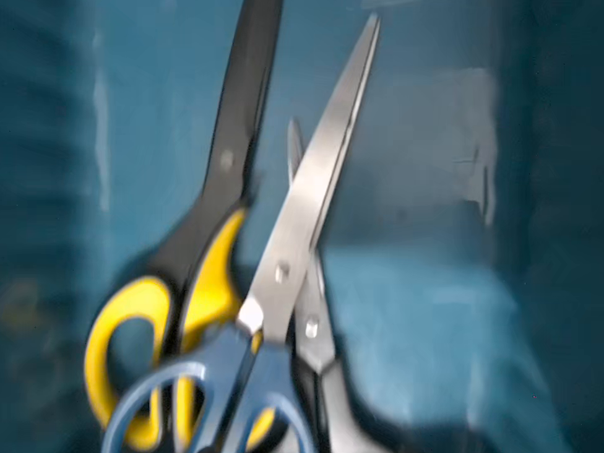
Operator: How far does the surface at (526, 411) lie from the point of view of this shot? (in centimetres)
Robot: Roughly 11.8 centimetres.
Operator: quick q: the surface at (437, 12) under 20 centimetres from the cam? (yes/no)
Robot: yes
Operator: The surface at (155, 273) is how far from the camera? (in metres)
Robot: Somewhere near 0.142 metres.
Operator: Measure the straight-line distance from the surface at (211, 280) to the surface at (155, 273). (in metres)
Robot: My estimate is 0.021 metres.
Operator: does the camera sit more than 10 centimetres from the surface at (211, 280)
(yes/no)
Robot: yes
